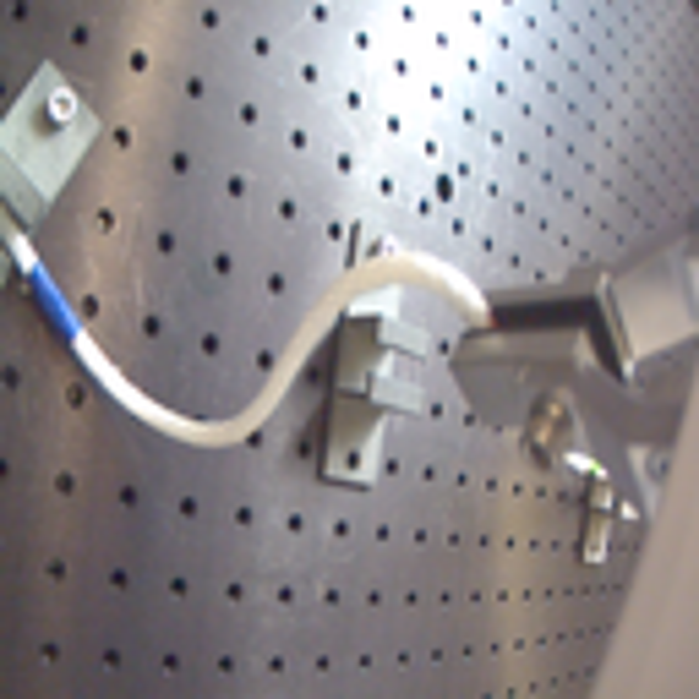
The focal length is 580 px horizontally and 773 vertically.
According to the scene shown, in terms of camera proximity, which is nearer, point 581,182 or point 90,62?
point 90,62

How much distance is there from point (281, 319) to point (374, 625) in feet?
0.397

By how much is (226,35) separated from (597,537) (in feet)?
1.106

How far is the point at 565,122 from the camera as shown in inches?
14.04

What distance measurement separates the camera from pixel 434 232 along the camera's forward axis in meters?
0.286

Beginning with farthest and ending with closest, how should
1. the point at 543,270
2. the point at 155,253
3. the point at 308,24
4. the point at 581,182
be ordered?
1. the point at 581,182
2. the point at 543,270
3. the point at 308,24
4. the point at 155,253

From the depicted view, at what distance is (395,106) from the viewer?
271 mm

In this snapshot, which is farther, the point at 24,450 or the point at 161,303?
the point at 161,303

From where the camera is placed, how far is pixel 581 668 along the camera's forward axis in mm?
384

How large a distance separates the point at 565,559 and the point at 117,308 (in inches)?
12.04

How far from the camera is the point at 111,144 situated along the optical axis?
19.4cm

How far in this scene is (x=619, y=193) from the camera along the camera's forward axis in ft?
1.312

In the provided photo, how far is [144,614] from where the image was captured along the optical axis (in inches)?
8.00

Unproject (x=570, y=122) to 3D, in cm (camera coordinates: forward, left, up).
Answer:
(36.0, -14.7, 11.8)

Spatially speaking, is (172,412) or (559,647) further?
(559,647)

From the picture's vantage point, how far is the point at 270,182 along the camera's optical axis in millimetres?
233

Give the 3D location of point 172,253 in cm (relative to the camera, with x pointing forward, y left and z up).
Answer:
(20.9, 6.9, 2.8)

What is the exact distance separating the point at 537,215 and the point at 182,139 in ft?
0.721

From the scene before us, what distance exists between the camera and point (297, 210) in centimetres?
24.1

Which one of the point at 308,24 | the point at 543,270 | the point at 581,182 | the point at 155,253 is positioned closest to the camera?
the point at 155,253

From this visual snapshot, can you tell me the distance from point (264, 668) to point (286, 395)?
0.298ft

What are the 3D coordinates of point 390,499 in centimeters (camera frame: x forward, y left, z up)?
(27.2, -1.7, -5.3)

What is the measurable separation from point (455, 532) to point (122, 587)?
0.571ft
